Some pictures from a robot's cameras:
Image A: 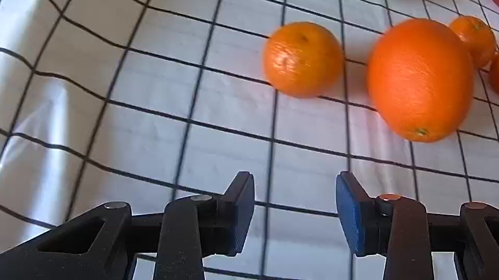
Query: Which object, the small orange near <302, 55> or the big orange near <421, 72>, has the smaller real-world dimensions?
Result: the small orange
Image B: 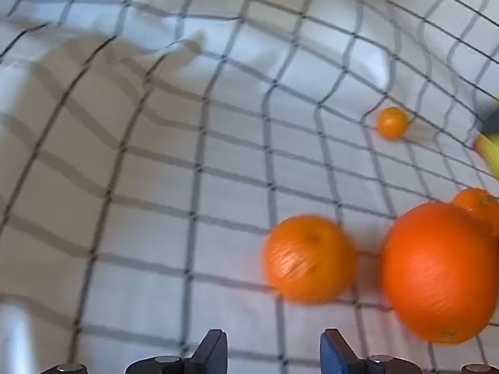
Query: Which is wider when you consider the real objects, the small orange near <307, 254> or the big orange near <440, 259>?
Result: the big orange
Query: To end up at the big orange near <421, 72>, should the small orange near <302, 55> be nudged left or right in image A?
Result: right
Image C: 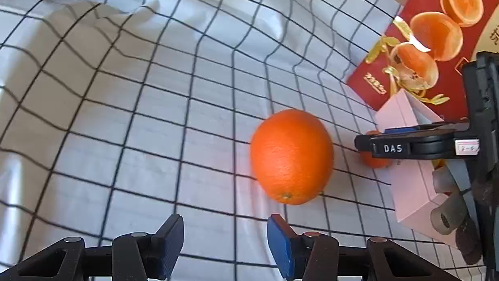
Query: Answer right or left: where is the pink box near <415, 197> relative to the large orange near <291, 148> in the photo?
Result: right
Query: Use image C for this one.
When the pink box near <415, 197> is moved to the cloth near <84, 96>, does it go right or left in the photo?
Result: left
